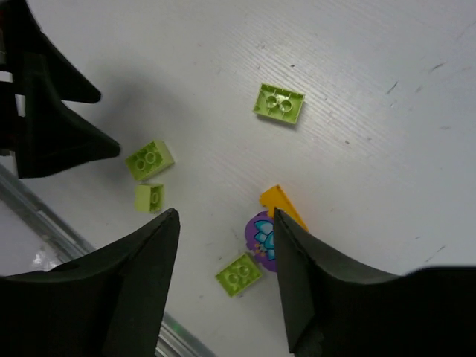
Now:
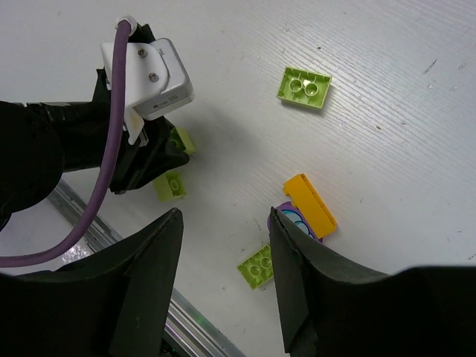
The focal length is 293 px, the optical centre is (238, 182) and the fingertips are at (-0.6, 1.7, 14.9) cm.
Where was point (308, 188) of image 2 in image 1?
[283, 199]
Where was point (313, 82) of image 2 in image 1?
[287, 98]
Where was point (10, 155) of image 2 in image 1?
out of view
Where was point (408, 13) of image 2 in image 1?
[373, 39]
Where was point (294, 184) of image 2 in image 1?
[270, 195]
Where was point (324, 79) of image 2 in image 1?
[298, 96]
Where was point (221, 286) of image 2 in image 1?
[198, 294]
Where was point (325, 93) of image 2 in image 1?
[299, 109]
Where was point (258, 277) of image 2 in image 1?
[236, 284]
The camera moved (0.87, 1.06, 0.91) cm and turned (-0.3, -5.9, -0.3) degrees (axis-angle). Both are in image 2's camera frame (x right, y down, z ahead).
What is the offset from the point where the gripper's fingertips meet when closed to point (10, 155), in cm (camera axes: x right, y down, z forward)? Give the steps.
Same point in image 1: out of view, so can't triangulate
Depth ≈ 14.3 cm
Right of the camera ≈ -11.3 cm
Down from the camera ≈ -1.3 cm
Offset = (right, down, depth) - fingertips = (-11.3, -1.3, 14.3) - (-0.6, 1.7, 14.9) = (-10.7, -3.0, -0.6) cm
Between the fingers? no
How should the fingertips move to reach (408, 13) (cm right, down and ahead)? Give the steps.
Same point in image 1: (373, 39)
Lens distortion: small
Without the rotation = (373, 39) rotated by (0.3, 5.9, 0.3) degrees = (413, 30)
Disparity in y = 30 - 13 = 17 px
Pixels from centre = 30 - 182 = -152 px
Depth = (focal length × move down - pixels from centre × move ahead) / disparity = (293 × 1.06 - (-152) × 0.91) / 17 = (310.58 - (-138.32)) / 17 = 448.9 / 17 = 26.4 cm
Right of the camera ≈ 15.6 cm
Down from the camera ≈ -15.5 cm
Offset = (right, down, depth) - fingertips = (15.6, -15.5, 26.4) - (-0.6, 1.7, 14.9) = (16.2, -17.2, 11.5) cm
Between the fingers? no
